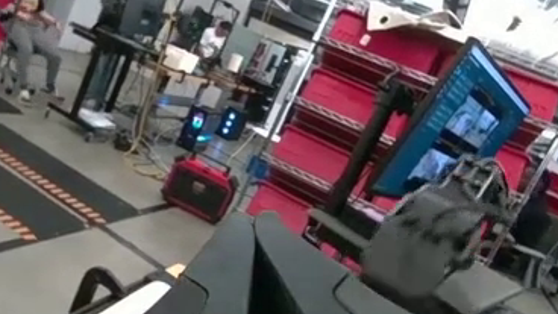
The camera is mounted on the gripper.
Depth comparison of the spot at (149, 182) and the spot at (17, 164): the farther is the spot at (149, 182).
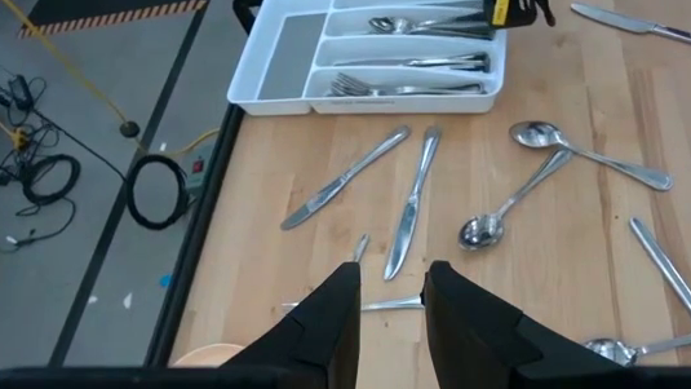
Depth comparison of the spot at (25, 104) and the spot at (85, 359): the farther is the spot at (25, 104).
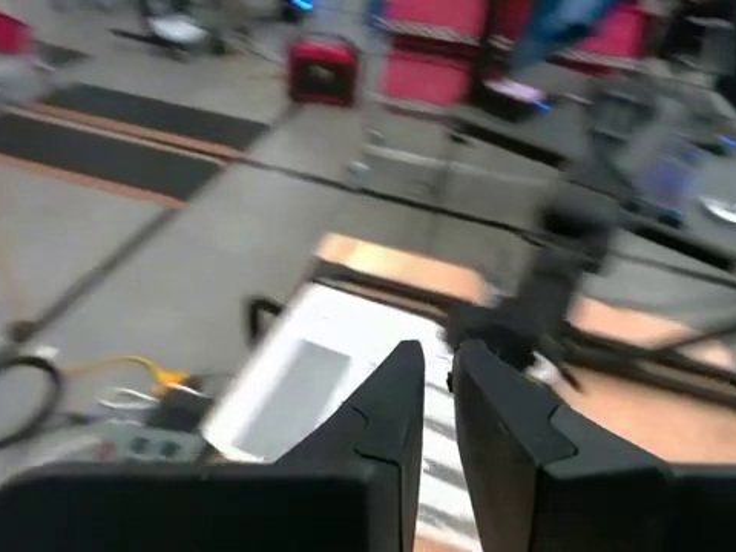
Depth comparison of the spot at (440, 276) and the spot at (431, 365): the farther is the spot at (440, 276).
